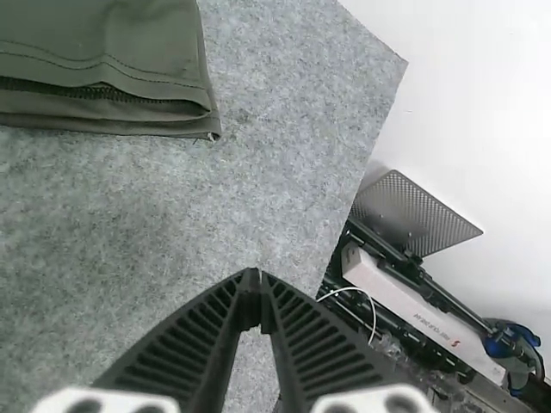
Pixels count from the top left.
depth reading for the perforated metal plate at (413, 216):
26.6 in.
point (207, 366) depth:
3.4 in.
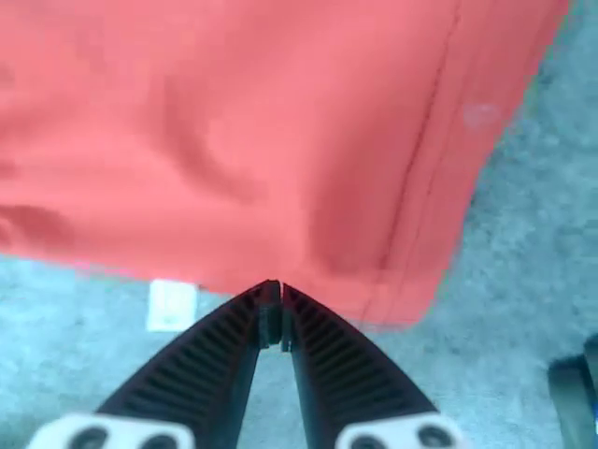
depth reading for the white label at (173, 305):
6.6 in.
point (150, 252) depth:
5.9 in.
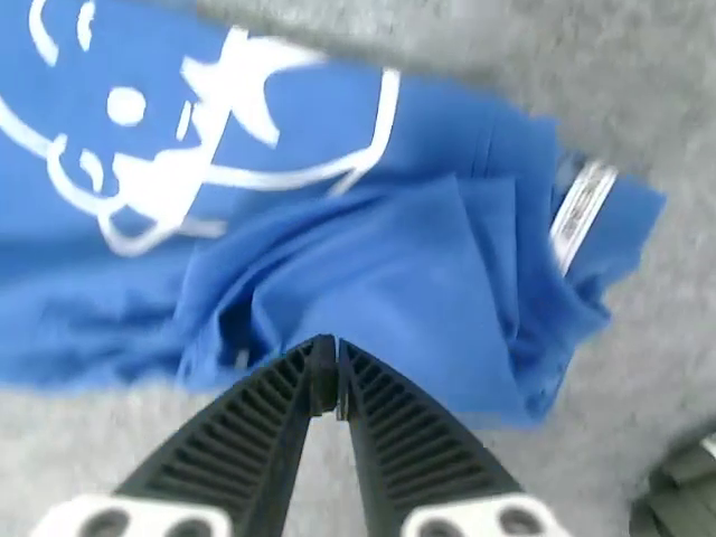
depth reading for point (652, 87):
6.5 in.
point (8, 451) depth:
8.5 in.
